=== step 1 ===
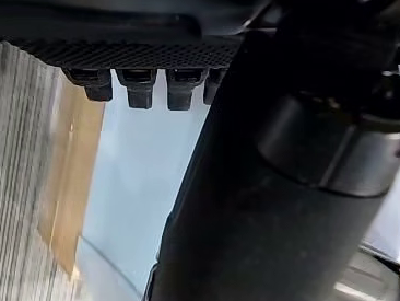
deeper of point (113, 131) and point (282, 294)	Point (113, 131)
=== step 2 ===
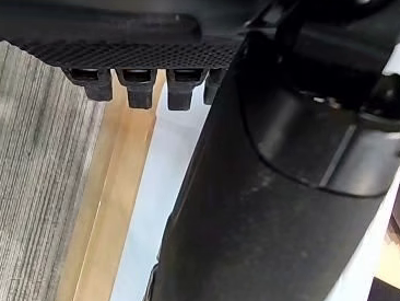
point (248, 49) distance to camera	0.06 meters
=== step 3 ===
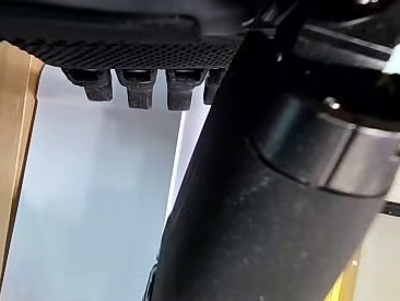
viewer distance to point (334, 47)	0.06 meters
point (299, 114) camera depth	0.06 meters
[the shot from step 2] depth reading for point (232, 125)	0.06 meters
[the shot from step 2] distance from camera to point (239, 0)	0.05 meters
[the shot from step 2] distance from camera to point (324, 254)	0.07 meters
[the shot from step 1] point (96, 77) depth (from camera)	0.16 meters
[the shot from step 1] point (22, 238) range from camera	0.62 meters
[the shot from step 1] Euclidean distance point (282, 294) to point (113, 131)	0.40 meters
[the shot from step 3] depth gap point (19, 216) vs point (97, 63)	0.31 meters
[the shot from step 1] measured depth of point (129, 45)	0.08 meters
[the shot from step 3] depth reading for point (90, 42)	0.07 meters
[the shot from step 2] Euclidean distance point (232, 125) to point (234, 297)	0.04 meters
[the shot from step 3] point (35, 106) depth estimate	0.41 meters
